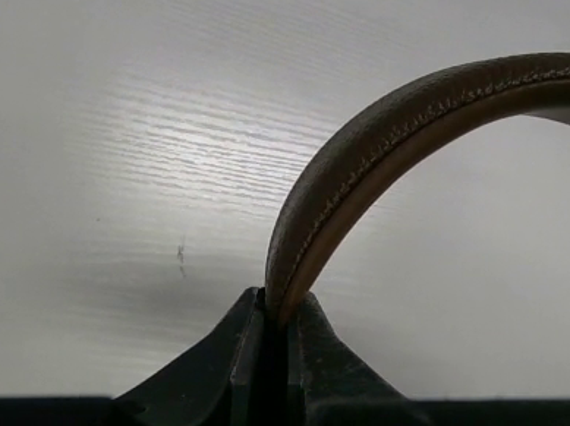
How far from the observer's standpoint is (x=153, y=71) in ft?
0.850

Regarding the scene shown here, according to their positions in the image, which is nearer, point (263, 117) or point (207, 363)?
point (207, 363)

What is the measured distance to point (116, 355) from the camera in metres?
0.236

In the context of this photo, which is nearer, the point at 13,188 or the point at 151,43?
the point at 13,188

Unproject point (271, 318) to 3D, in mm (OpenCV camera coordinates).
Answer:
(-3, 23, 122)

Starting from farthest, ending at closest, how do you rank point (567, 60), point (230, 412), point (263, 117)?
point (263, 117) → point (567, 60) → point (230, 412)

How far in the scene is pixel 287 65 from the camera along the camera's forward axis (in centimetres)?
28.6

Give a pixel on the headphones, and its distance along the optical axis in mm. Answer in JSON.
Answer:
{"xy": [444, 97], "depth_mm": 117}

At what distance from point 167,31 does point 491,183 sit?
194mm

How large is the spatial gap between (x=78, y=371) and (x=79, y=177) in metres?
0.079

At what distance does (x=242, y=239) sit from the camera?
264 millimetres

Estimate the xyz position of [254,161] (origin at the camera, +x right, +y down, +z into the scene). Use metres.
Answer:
(-0.014, -0.024, 0.272)

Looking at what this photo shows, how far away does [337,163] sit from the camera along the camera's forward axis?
0.118 metres

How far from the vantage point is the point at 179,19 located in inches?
10.54

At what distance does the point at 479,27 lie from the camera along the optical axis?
1.115 ft

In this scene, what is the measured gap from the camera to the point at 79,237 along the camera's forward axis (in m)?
0.237

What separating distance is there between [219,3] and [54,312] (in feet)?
0.521

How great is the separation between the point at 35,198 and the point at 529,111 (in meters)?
0.190
